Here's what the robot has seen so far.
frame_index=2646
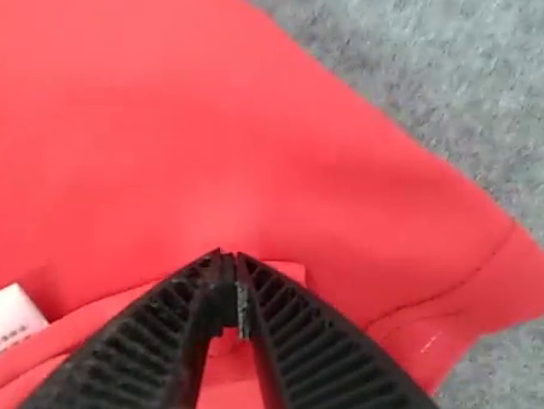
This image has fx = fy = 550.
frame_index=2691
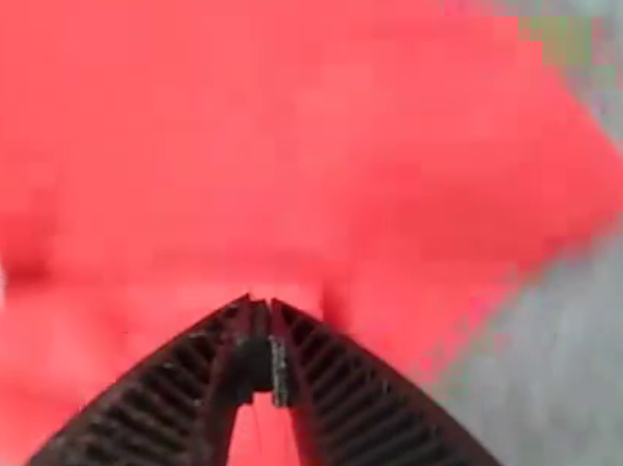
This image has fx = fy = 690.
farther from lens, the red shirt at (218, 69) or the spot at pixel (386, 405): the red shirt at (218, 69)
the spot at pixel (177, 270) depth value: 18 centimeters
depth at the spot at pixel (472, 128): 17 centimeters
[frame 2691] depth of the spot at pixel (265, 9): 16 centimeters
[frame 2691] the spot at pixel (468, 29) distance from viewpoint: 16 centimeters
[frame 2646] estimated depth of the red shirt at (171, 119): 15 centimeters
